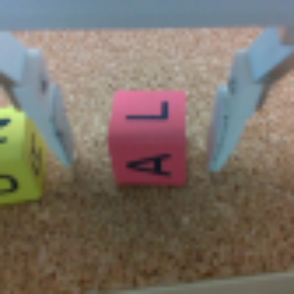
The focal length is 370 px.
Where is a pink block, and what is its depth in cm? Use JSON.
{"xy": [148, 131], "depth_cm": 16.6}
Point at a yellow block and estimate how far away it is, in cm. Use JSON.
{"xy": [22, 152], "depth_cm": 16.5}
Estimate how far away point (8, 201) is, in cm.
18.4
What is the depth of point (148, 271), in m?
0.161
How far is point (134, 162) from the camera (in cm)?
17.5
